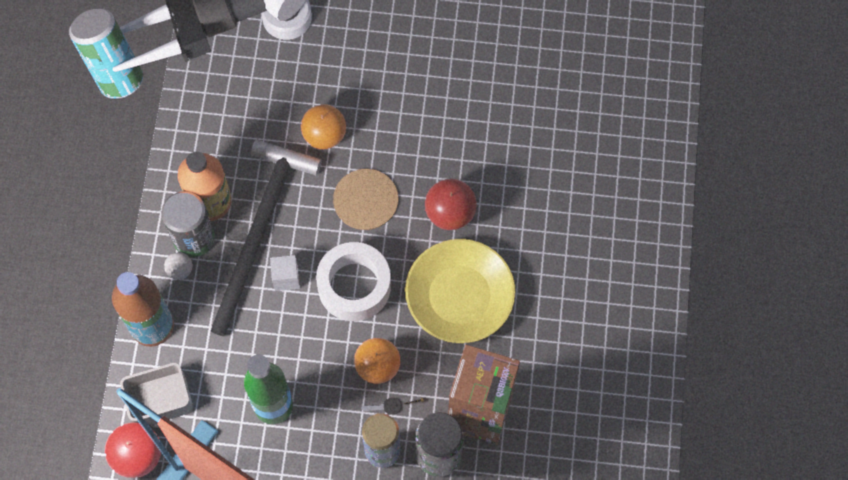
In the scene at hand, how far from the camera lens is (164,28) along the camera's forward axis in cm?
336.9

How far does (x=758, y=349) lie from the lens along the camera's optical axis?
122.78 inches

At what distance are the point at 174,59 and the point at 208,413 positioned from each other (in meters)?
0.603

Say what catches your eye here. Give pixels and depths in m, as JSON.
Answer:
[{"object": "coaster", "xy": [365, 199], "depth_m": 2.417}, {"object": "bottle", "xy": [142, 309], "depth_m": 2.190}]

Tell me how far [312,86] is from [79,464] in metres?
1.019

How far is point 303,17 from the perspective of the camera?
2494 mm

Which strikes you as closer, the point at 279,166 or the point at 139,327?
the point at 139,327

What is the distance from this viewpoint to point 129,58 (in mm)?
2146

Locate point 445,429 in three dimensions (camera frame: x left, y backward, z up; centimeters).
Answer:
(-3.0, -214.9, -26.8)

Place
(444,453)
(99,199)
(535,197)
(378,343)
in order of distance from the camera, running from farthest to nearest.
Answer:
1. (99,199)
2. (535,197)
3. (378,343)
4. (444,453)

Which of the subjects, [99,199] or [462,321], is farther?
[99,199]

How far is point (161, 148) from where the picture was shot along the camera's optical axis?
2.451 m

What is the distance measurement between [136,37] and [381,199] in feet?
3.826

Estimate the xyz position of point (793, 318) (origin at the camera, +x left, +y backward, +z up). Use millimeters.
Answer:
(-764, -3142, -162)

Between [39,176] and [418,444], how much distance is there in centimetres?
142.2

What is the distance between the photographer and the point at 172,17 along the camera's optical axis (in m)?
2.156

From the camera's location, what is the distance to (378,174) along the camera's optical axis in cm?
243.2

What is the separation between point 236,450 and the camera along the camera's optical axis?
228.1 cm
